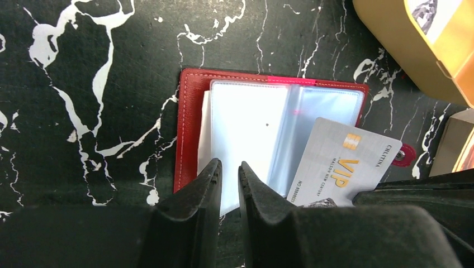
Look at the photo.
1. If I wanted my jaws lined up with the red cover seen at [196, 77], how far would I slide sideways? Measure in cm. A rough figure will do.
2 to the left
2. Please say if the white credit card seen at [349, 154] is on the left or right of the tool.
right
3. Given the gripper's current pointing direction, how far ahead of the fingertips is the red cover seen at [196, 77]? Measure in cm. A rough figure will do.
4
